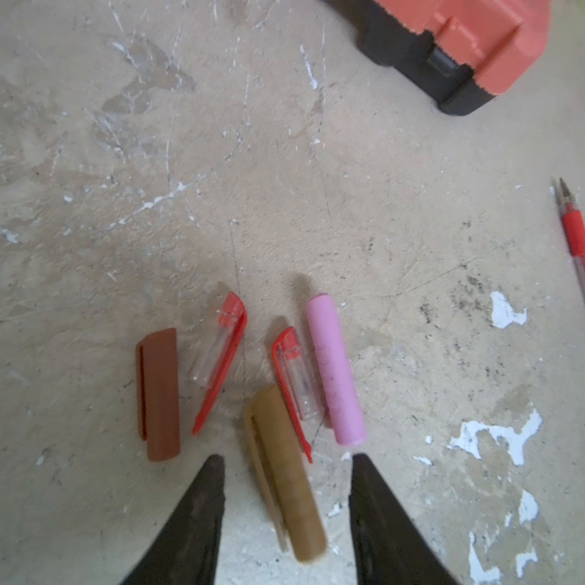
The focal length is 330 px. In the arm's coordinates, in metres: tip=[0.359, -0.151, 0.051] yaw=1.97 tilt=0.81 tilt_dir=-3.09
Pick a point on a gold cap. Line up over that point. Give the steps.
Gold cap: pixel (285, 486)
Spot straight below the gripper: (256, 457)
Error right in the image ≈ 0.011 m
Error up in the image ≈ -0.010 m
Image right, in the arm's axes = (cos(yaw), sin(yaw)) = (cos(1.97), sin(1.97)) = (-0.389, 0.921)
Image up, in the arm's axes = (-sin(yaw), cos(yaw)) = (-0.921, -0.389)
Move = error right * image right + error up * image up = 0.011 * (-0.389, 0.921) + (-0.010) * (-0.921, -0.389) = (0.005, 0.014) m
Target = tip + move = (0.359, -0.151) + (0.005, 0.014) = (0.364, -0.137) m
Distance to move = sqrt(0.005^2 + 0.014^2) = 0.015 m
Lined up already (within 0.02 m)? 0.015 < 0.02, so yes
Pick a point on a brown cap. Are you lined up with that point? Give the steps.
Brown cap: pixel (157, 395)
Spot straight below the gripper: (256, 457)
Error right in the image ≈ -0.037 m
Error up in the image ≈ 0.021 m
Image right, in the arm's axes = (cos(yaw), sin(yaw)) = (cos(1.97), sin(1.97)) = (-0.389, 0.921)
Image up, in the arm's axes = (-sin(yaw), cos(yaw)) = (-0.921, -0.389)
Move = error right * image right + error up * image up = -0.037 * (-0.389, 0.921) + 0.021 * (-0.921, -0.389) = (-0.005, -0.042) m
Target = tip + move = (0.359, -0.151) + (-0.005, -0.042) = (0.354, -0.193) m
Distance to move = sqrt((-0.005)^2 + (-0.042)^2) = 0.042 m
Lined up (within 0.02 m)? 0.042 >= 0.02, so no
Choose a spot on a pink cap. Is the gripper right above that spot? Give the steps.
Pink cap: pixel (334, 369)
Spot straight below the gripper: (256, 457)
Error right in the image ≈ 0.029 m
Error up in the image ≈ 0.030 m
Image right, in the arm's axes = (cos(yaw), sin(yaw)) = (cos(1.97), sin(1.97)) = (-0.389, 0.921)
Image up, in the arm's axes = (-sin(yaw), cos(yaw)) = (-0.921, -0.389)
Move = error right * image right + error up * image up = 0.029 * (-0.389, 0.921) + 0.030 * (-0.921, -0.389) = (-0.039, 0.015) m
Target = tip + move = (0.359, -0.151) + (-0.039, 0.015) = (0.320, -0.136) m
Distance to move = sqrt((-0.039)^2 + 0.015^2) = 0.042 m
Lined up (within 0.02 m)? 0.042 >= 0.02, so no
